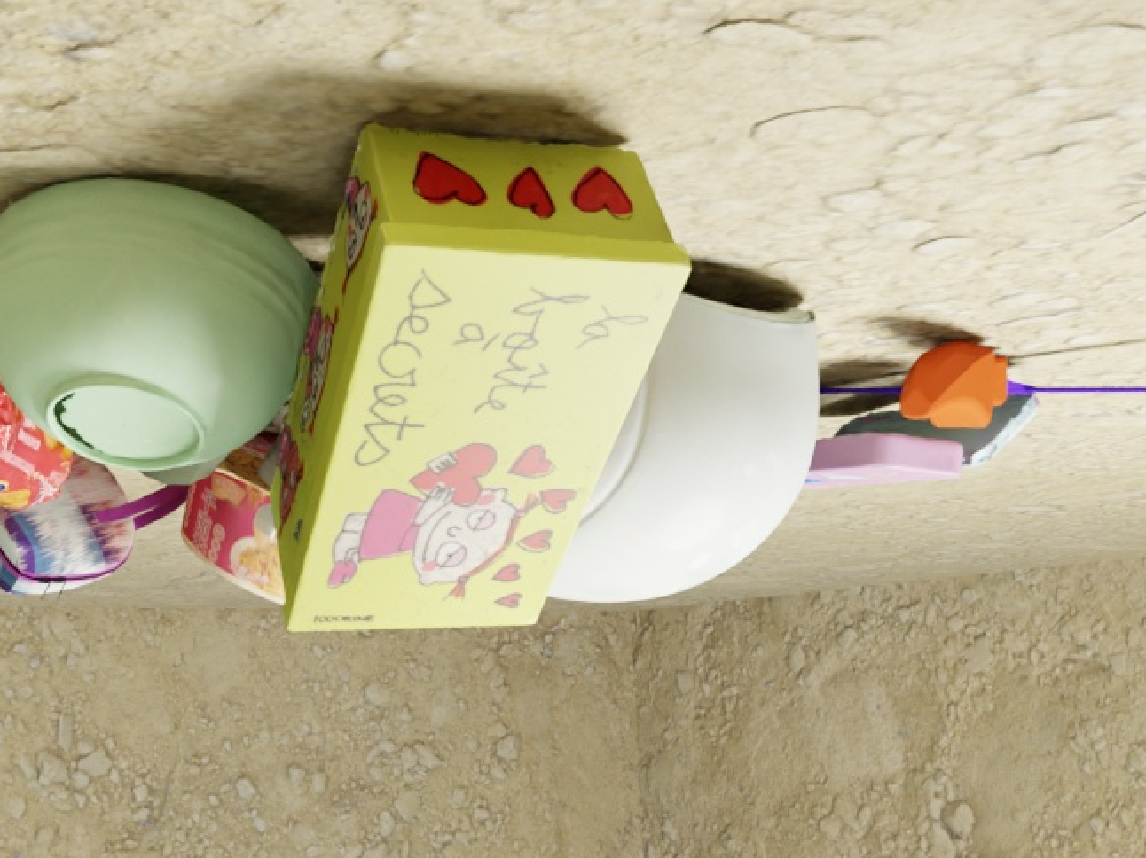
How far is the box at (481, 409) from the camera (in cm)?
67.0
